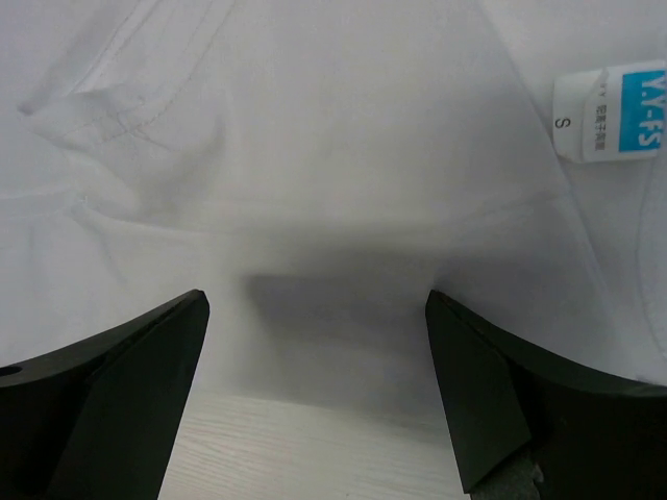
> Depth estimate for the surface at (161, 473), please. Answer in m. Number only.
0.111
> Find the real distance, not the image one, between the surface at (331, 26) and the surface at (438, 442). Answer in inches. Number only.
6.5
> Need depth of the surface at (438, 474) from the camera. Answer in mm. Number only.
179
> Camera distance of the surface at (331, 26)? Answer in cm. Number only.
12.8
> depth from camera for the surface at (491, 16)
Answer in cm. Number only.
11.4
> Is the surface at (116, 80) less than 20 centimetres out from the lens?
Yes.
